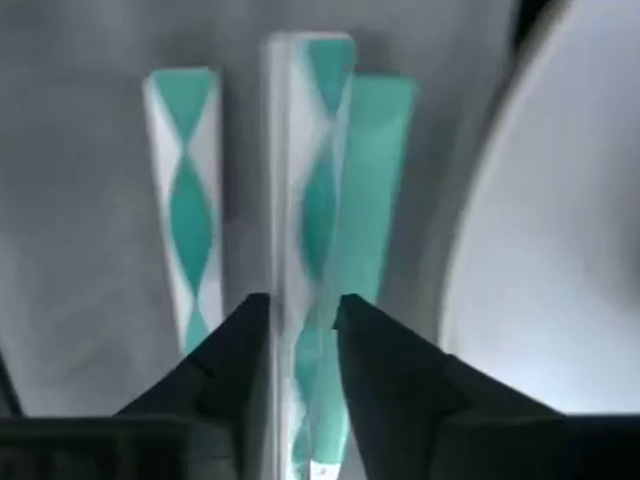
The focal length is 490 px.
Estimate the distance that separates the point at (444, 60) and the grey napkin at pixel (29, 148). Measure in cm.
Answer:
They're about 9.4 cm apart.
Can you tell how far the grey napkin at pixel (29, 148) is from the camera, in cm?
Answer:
I'd say 9.5 cm.
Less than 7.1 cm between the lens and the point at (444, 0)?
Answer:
no
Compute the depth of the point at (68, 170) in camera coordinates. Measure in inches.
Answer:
Somewhere near 3.9 in.
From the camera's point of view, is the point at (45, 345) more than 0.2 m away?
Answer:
no
